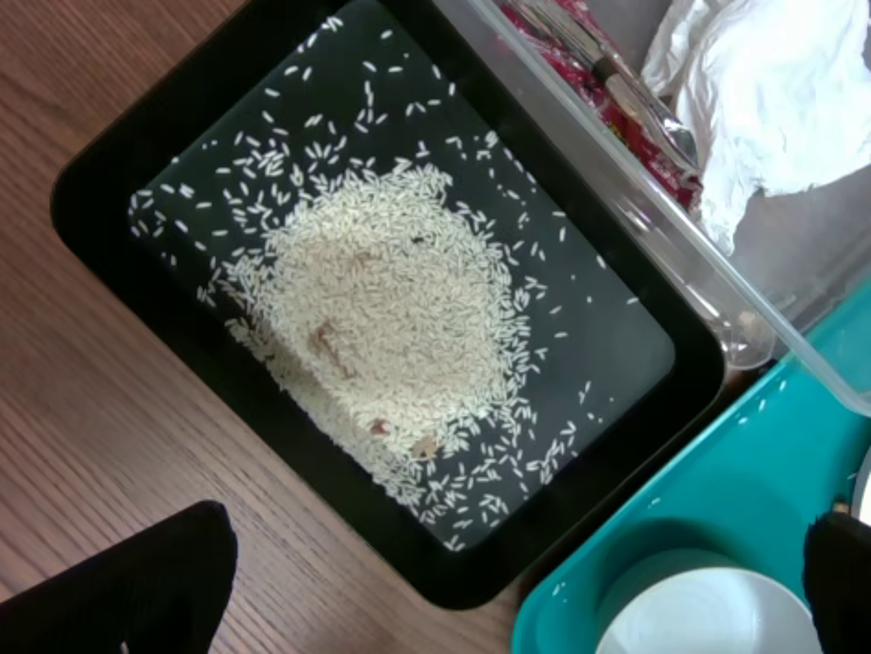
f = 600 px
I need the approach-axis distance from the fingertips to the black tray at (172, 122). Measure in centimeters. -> Approx. 21.8 cm
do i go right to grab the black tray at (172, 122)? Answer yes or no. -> No
